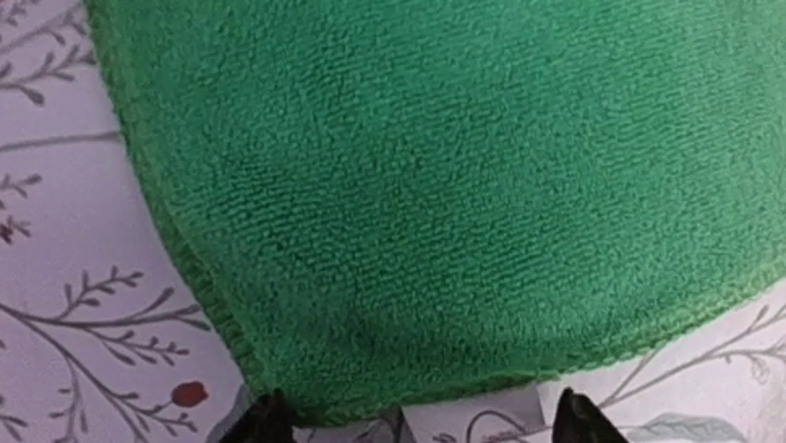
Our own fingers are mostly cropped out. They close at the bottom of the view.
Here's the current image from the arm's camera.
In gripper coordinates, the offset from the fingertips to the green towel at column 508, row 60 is 0.015 m right, 0.058 m up and 0.031 m forward.
